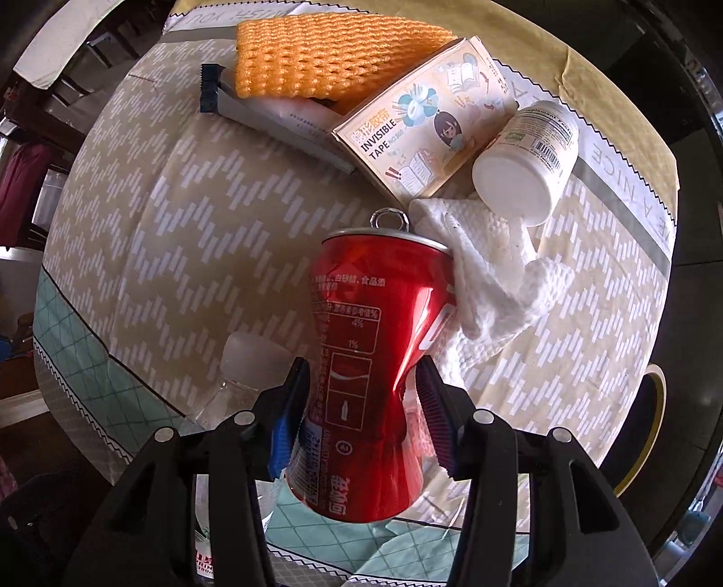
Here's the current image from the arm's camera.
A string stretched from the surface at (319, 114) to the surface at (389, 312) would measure 11.0 centimetres.
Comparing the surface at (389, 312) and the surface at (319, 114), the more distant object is the surface at (319, 114).
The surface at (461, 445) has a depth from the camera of 6.9 centimetres.
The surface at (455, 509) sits 14.4 centimetres from the camera.
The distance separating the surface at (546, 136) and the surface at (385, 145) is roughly 8.1 centimetres.
